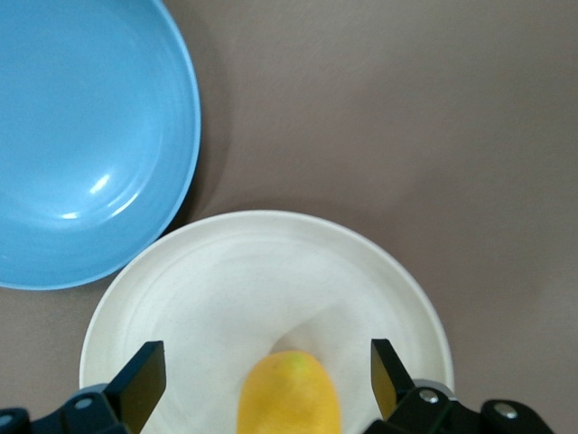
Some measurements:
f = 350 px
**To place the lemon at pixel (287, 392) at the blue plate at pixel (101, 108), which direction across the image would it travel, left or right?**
left

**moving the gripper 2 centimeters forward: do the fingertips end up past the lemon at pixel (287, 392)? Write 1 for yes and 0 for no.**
0

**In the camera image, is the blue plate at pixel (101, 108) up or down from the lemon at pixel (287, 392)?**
up

